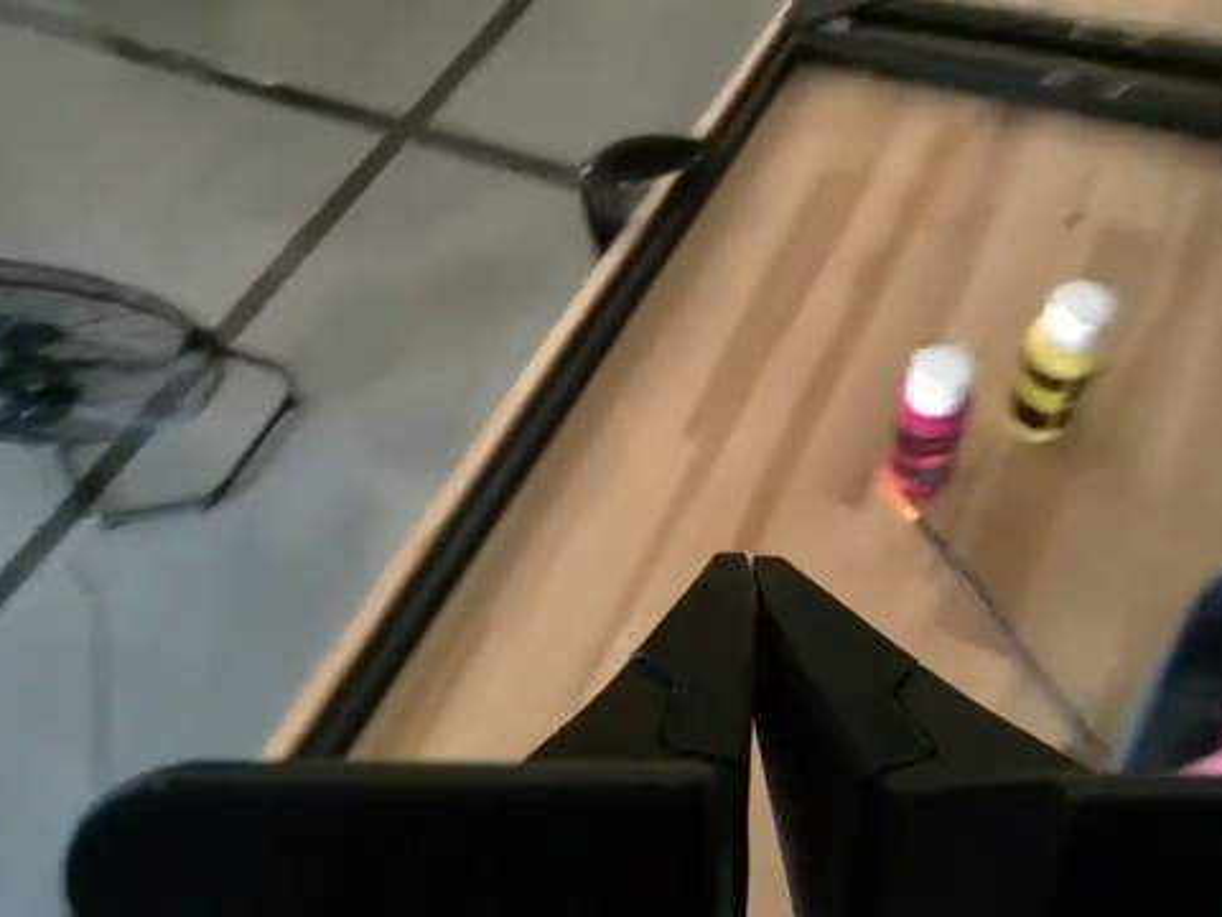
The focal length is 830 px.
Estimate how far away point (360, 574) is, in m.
1.451
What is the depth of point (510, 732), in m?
0.413
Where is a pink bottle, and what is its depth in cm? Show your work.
Location: (930, 421)
Edge pixels: (896, 423), (961, 437)
Size in pixels = √((961 - 896)² + (437 - 423)²) = 66 px
Actual size ≈ 3.0 cm
Depth = focal length · actual size / size in pixels = 830 · 3.0 / 66 = 37.7 cm
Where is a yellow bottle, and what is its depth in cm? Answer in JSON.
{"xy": [1052, 360], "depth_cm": 38.7}
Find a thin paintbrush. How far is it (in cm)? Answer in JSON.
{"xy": [1001, 625], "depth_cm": 40.1}
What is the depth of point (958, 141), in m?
0.562
